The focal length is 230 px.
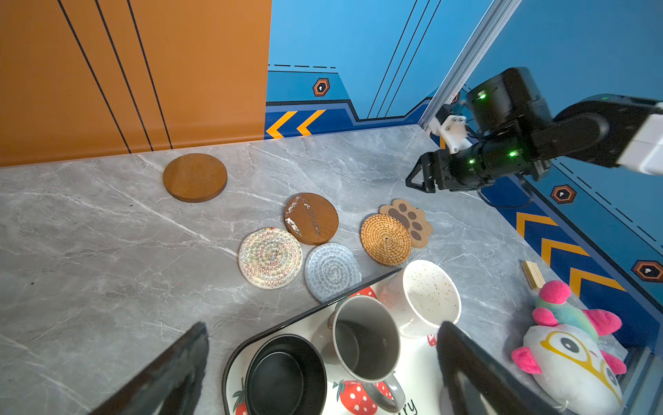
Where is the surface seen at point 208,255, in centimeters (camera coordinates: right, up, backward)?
(-18.5, -7.8, -37.6)

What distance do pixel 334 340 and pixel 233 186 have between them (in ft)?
1.098

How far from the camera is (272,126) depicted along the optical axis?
579 mm

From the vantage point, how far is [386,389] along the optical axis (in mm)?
287

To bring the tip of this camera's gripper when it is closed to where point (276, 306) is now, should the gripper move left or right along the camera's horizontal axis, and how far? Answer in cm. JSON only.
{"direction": "left", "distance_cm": 7.1}

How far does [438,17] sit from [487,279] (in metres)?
0.578

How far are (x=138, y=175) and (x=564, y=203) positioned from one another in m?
0.950

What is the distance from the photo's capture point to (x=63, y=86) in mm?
353

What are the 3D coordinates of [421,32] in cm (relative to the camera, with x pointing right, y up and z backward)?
(24.1, 39.3, -57.1)

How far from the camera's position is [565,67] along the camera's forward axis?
535mm

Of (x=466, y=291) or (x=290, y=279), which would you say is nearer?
(x=290, y=279)

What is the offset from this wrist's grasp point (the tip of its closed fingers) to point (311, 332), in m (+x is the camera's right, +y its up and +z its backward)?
(-0.016, -0.128, -0.250)

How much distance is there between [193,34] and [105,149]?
0.892ft

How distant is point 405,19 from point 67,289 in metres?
0.752

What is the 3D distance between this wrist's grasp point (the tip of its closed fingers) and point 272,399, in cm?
27.1

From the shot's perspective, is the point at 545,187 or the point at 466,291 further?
the point at 545,187

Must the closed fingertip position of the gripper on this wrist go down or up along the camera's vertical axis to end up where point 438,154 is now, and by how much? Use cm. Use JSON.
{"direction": "up", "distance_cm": 13.0}

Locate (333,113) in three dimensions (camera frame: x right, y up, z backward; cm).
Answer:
(2.8, 23.1, -63.6)

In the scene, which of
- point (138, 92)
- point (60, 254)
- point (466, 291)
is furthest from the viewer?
point (466, 291)

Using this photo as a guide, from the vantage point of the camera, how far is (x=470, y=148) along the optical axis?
37.1 cm

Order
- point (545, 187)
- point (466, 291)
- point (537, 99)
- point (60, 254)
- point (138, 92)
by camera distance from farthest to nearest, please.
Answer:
point (545, 187) > point (466, 291) > point (138, 92) > point (60, 254) > point (537, 99)

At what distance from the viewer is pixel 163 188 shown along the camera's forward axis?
0.423 m

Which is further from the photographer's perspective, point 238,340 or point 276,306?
point 276,306

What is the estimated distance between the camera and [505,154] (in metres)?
0.315

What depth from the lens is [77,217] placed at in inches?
14.05

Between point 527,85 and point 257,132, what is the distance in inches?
19.88

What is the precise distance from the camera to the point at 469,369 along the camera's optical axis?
0.075 m
